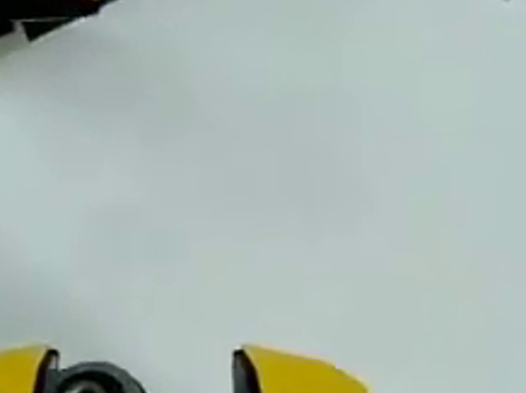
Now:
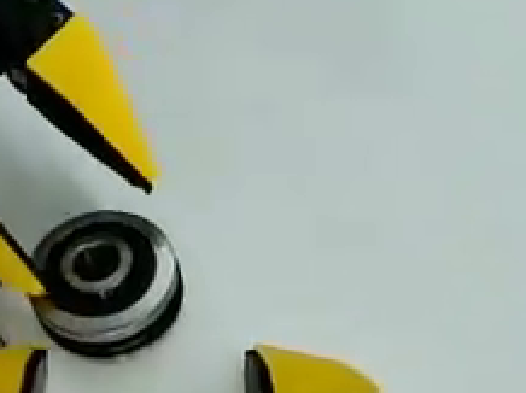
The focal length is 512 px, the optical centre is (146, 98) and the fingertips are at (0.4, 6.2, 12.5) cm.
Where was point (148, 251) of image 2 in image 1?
[119, 392]
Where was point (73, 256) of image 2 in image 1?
out of view
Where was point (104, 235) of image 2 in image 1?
[86, 382]
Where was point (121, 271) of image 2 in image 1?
out of view
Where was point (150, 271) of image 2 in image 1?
out of view
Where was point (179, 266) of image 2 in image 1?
out of view
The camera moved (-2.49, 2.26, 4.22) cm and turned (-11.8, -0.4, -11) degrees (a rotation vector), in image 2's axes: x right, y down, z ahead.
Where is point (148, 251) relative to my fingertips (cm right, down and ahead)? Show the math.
Match in image 1: (119, 392)
Lens distortion: too large to triangulate
Depth by eye ≈ 13.8 cm
Right of the camera ≈ 0.0 cm
Down from the camera ≈ 4.3 cm
From the fingertips = (right, down, depth) − fingertips = (0.0, 4.3, 13.8) − (0.4, 6.2, 12.5) = (-0.4, -1.9, 1.3) cm
Between the fingers? no
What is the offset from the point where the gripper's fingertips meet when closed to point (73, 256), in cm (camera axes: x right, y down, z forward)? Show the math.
Match in image 1: out of view, so can't triangulate
Depth by eye ≈ 13.8 cm
Right of the camera ≈ -2.1 cm
Down from the camera ≈ 4.5 cm
From the fingertips = (right, down, depth) − fingertips = (-2.1, 4.5, 13.8) − (0.4, 6.2, 12.5) = (-2.5, -1.7, 1.3) cm
Between the fingers? maybe
